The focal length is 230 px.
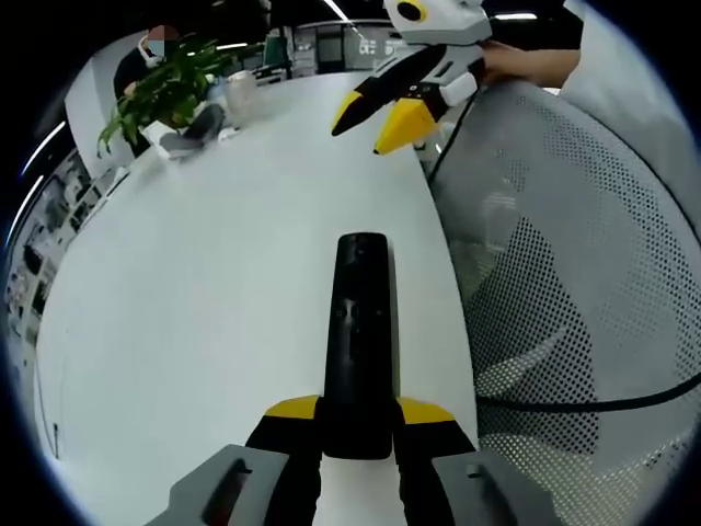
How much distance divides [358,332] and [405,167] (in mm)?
221

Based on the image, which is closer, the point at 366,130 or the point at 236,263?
the point at 236,263

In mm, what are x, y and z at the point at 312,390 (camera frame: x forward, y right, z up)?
(128, -31, -65)

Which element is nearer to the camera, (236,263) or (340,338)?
(340,338)

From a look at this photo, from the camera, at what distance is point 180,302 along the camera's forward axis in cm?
16.0

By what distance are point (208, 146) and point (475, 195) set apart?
531 mm

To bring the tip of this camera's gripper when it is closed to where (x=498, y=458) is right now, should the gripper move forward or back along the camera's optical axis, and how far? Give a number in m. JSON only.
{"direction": "back", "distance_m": 0.078}

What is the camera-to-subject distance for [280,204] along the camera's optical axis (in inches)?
8.64

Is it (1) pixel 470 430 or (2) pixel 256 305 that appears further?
(2) pixel 256 305

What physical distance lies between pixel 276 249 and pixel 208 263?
0.072m

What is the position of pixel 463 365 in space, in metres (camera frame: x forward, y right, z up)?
(0.134, 0.065, -0.053)

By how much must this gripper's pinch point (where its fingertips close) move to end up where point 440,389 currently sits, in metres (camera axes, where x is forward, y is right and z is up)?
(0.002, 0.050, -0.015)

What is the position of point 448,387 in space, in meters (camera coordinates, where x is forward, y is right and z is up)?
(0.127, 0.053, -0.065)

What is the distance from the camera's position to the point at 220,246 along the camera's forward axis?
7.59 inches

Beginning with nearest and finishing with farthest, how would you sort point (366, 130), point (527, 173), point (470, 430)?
point (470, 430)
point (527, 173)
point (366, 130)

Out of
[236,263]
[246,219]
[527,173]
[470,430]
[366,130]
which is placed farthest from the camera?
[366,130]

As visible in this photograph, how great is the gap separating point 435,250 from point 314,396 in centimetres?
14.2

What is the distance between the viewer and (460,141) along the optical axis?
0.626 feet

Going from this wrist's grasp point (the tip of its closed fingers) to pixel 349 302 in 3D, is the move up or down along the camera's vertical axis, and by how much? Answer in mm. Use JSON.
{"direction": "up", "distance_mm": 39}

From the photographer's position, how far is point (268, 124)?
38.3 cm

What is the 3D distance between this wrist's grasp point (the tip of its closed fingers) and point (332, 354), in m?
0.019

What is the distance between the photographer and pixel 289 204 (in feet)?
0.719

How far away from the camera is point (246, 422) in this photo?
4.52 inches

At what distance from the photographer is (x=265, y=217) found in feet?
0.688

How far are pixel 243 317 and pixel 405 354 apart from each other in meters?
0.118

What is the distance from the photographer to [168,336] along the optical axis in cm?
14.3

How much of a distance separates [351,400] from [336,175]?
0.230 metres
